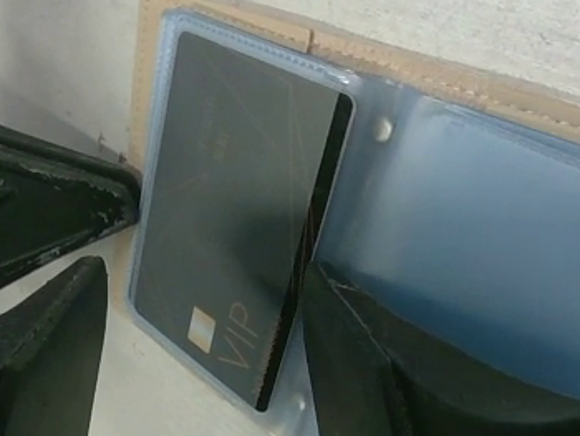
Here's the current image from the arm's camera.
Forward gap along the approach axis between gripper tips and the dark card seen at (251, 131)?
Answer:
0.030 m
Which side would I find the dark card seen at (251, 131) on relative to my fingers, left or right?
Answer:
right
